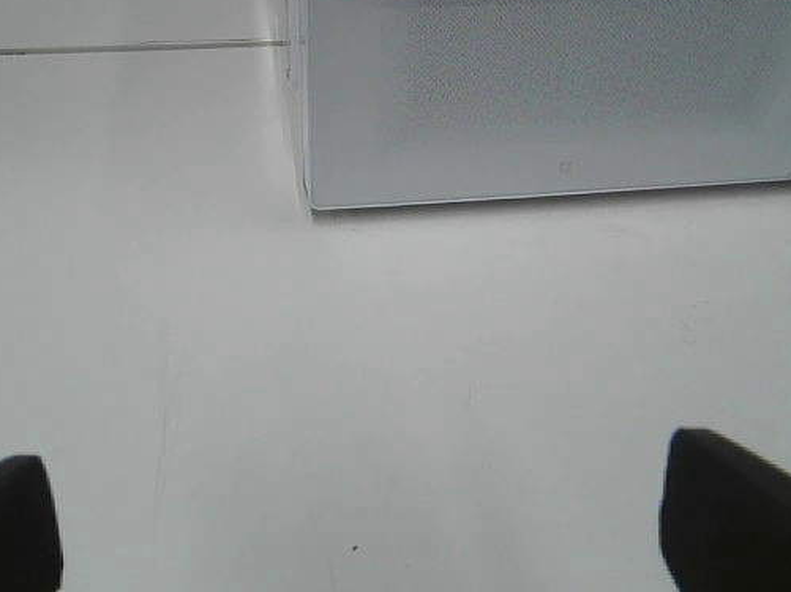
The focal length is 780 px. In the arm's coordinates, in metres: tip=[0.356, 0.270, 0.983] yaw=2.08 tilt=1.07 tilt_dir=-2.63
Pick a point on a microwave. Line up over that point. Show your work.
Microwave: pixel (450, 81)
Going straight down, the gripper lands: below the image
Offset right in the image: about 0.055 m
Offset up in the image: about 0.352 m
Image right, in the arm's axes = (cos(yaw), sin(yaw)) = (cos(2.08), sin(2.08)) = (-0.487, 0.873)
Image up, in the arm's axes = (-sin(yaw), cos(yaw)) = (-0.873, -0.487)
Move = offset right * image right + offset up * image up = 0.055 * (-0.487, 0.873) + 0.352 * (-0.873, -0.487) = (-0.334, -0.123) m
Goal = tip + move = (0.356, 0.270) + (-0.334, -0.123) = (0.022, 0.147) m
Distance to move = sqrt((-0.334)^2 + (-0.123)^2) = 0.356 m
Lined up already (within 0.02 m)? 0.356 >= 0.02, so no
